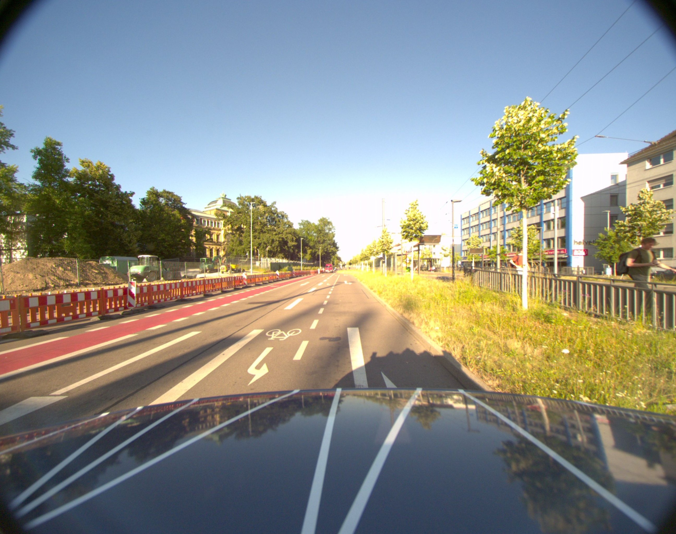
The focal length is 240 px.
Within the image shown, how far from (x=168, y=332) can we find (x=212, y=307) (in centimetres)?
454

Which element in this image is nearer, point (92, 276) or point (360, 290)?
point (360, 290)

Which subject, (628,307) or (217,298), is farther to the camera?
(217,298)

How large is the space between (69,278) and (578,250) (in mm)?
61434

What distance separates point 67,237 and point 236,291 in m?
30.9

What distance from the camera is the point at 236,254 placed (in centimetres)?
7582

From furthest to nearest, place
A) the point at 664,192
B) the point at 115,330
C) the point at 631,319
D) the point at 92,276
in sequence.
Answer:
the point at 664,192, the point at 92,276, the point at 115,330, the point at 631,319

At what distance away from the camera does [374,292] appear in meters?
12.8

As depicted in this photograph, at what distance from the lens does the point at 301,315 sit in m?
8.28

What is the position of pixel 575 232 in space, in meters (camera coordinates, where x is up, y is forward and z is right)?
(6.02, 38.63, 38.42)

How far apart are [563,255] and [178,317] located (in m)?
53.7

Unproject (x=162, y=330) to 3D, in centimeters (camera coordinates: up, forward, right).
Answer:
(-178, 696, -518)

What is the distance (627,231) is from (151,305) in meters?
28.6

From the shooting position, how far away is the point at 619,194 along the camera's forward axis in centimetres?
3829

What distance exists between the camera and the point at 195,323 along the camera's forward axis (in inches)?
302

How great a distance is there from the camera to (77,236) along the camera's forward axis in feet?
101

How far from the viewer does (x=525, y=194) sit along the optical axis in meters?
5.85

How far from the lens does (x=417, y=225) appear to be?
15.0m

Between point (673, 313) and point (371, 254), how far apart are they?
32693mm

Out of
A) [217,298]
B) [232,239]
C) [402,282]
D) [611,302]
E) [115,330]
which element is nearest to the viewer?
[611,302]

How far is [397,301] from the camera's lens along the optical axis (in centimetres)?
953

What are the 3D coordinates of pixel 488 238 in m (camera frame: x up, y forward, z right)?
(8.09, 61.25, 38.48)
